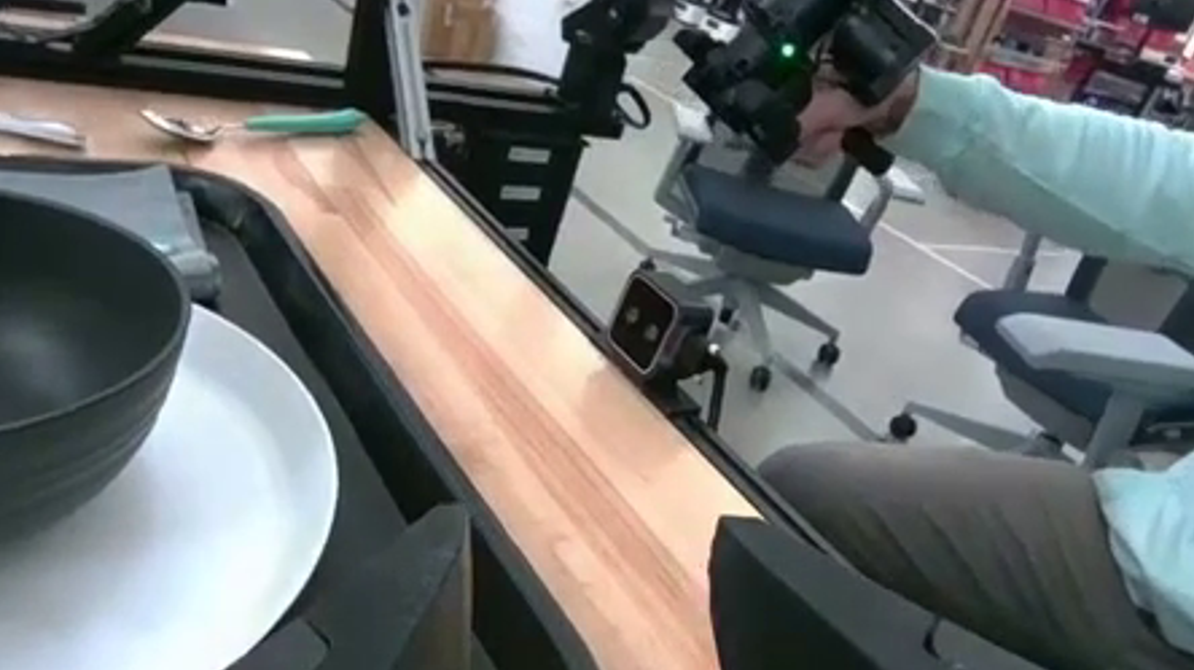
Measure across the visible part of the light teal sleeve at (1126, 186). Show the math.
True size ≈ 9.0 cm
Opposite edges: (1117, 257), (1135, 121)
Size in pixels = sqrt((1135 - 1117)^2 + (257 - 121)^2) = 137 px
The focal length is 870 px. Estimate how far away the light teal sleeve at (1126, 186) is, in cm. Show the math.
Depth = focal length * true size / size in pixels = 870 * 9.0 / 137 = 57.2 cm
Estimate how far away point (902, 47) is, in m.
0.513
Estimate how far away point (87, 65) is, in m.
0.657
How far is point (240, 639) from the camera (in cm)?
26.9
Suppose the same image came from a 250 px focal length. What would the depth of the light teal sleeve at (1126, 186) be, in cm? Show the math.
Depth = focal length * true size / size in pixels = 250 * 9.0 / 137 = 16.4 cm
